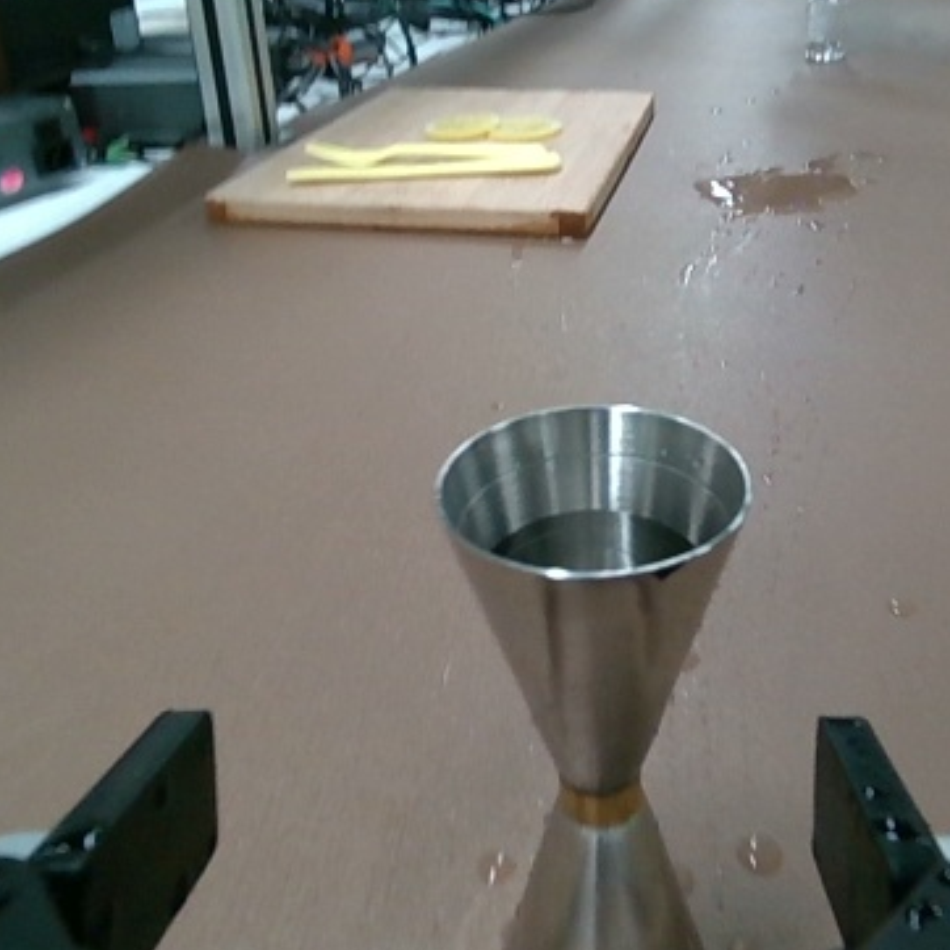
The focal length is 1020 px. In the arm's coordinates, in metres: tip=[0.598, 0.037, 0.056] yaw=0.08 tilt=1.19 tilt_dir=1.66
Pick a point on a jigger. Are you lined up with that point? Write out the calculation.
Jigger: pixel (594, 520)
Where the gripper would land, going straight down: (519, 734)
Offset right in the image ≈ 0.013 m
Offset up in the image ≈ 0.024 m
Image right, in the arm's axes = (cos(yaw), sin(yaw)) = (cos(0.08), sin(0.08)) = (0.997, 0.080)
Image up, in the arm's axes = (-sin(yaw), cos(yaw)) = (-0.080, 0.997)
Move = offset right * image right + offset up * image up = 0.013 * (0.997, 0.080) + 0.024 * (-0.080, 0.997) = (0.011, 0.025) m
Goal = tip + move = (0.598, 0.037) + (0.011, 0.025) = (0.609, 0.062) m
Distance to move = sqrt(0.011^2 + 0.025^2) = 0.027 m
Lined up (within 0.02 m)? 0.027 >= 0.02, so no
